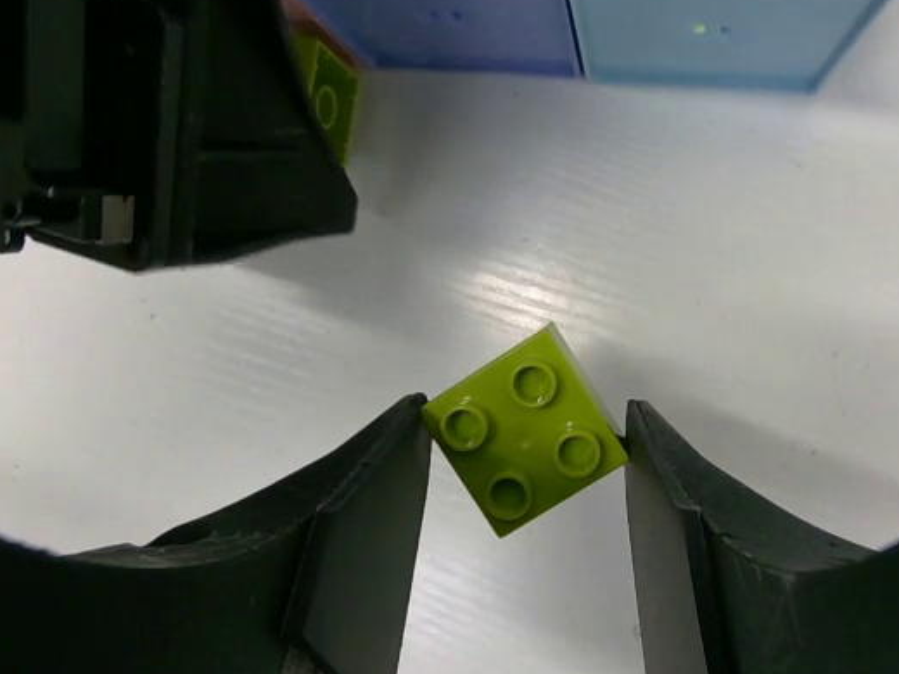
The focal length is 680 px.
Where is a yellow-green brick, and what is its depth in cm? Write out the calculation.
Pixel: (524, 429)
Edges: (457, 473), (591, 391)
Size in pixels = √((591 − 457)² + (473 − 391)²) = 157 px
Actual size ≈ 3.1 cm
Depth = focal length × actual size ÷ size in pixels = 680 × 3.1 ÷ 157 = 13.4 cm
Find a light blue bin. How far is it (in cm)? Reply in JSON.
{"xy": [763, 9], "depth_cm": 16.3}
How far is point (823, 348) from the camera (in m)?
0.210
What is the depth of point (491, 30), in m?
0.186
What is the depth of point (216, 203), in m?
0.147
